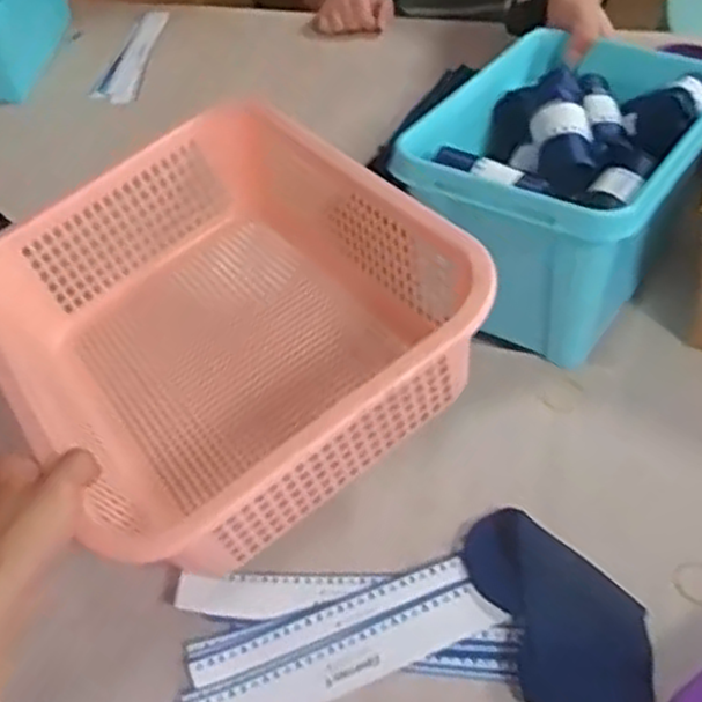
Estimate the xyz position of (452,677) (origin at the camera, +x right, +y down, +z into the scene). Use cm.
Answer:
(6.4, 20.6, 55.7)

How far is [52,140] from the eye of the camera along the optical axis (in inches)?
41.66

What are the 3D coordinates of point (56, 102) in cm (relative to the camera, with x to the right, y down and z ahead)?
(-38.1, -32.1, 113.2)

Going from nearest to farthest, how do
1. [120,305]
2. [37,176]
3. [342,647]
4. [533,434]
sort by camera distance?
[342,647], [533,434], [120,305], [37,176]

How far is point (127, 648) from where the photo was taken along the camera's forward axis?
0.603 m

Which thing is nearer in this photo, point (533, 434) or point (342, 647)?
point (342, 647)

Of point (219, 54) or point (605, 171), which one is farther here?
point (219, 54)

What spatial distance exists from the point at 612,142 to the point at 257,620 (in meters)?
0.464

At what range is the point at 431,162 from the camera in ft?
2.163

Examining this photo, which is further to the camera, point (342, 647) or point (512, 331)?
point (512, 331)

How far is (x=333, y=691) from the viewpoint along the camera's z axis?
558mm

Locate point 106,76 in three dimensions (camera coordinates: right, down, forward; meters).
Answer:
(-0.325, -0.365, 1.167)

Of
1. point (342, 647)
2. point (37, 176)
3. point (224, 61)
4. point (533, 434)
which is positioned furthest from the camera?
point (224, 61)

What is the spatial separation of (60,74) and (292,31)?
0.321 m

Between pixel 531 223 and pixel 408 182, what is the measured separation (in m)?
0.102

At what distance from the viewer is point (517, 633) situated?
1.864 feet

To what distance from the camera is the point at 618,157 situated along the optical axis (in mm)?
710

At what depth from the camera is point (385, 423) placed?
0.558m

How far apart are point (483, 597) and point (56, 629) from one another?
293 millimetres

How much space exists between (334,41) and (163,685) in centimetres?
88.3

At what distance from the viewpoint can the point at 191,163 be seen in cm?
78.8

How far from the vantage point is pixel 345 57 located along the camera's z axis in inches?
45.89

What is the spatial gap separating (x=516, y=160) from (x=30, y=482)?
1.519 ft
